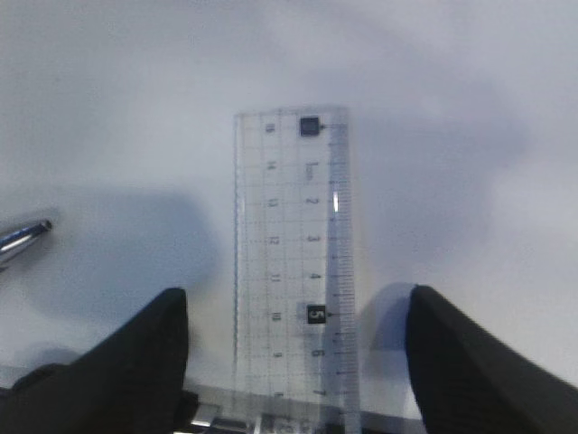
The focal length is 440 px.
[request] Along the viewing direction, how far away is the ruler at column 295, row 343?
a: 0.12 meters
b: 0.22 meters
[reply] a: 0.12 meters
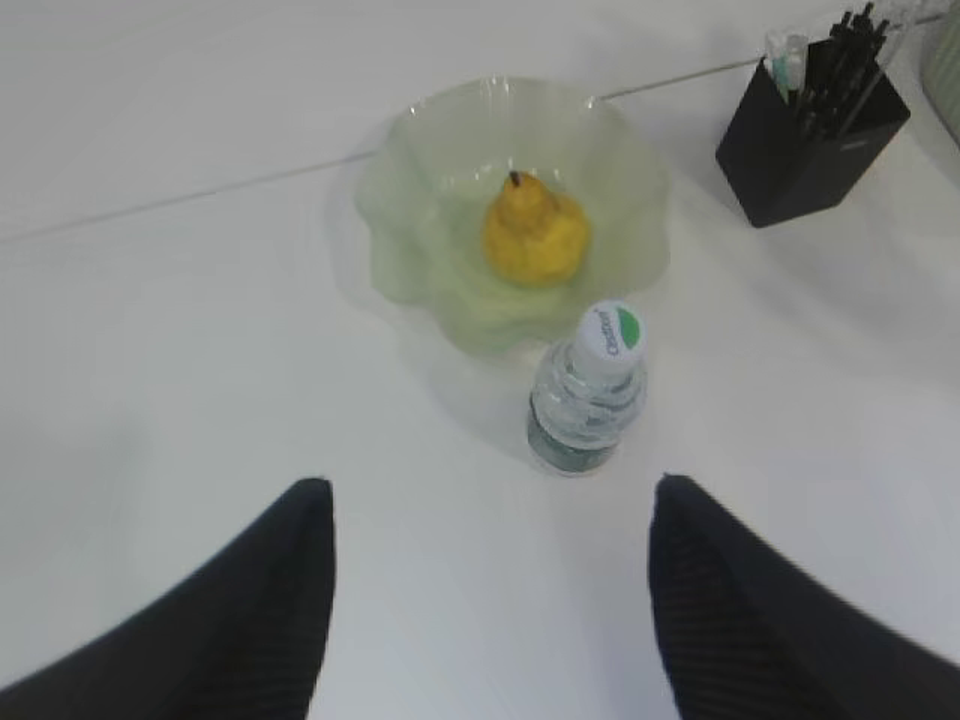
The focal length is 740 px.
[request] Along the viewing direction, how far away is the yellow pear?
a: 0.49 meters
b: 0.87 meters
[reply] a: 0.49 meters
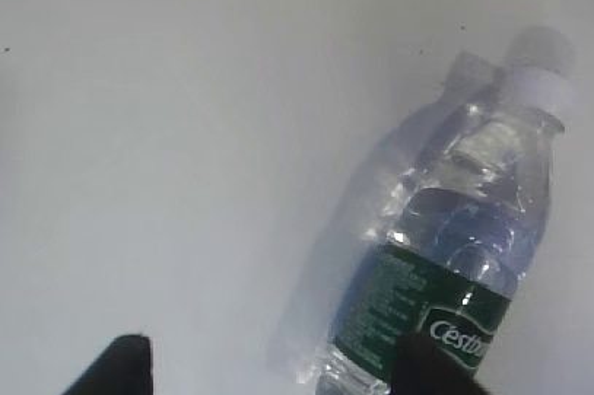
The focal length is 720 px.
[request] Along the viewing direction, how far away is the bottle at column 450, row 263?
a: 0.18 meters
b: 0.11 meters
c: 0.30 meters
[reply] c: 0.30 meters
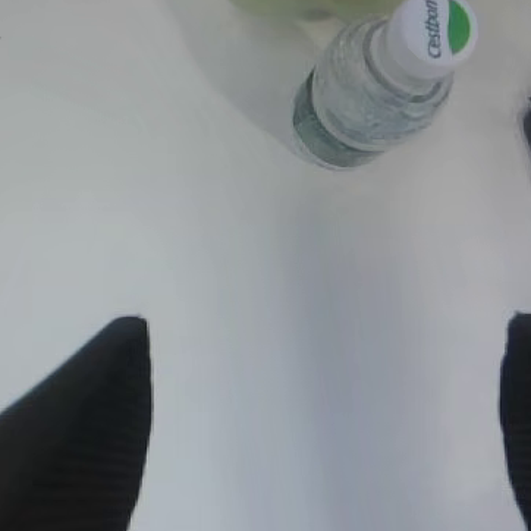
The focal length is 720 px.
[request] Along the viewing direction, how far away is the bottle at column 377, row 87?
a: 0.16 meters
b: 0.30 meters
[reply] b: 0.30 meters
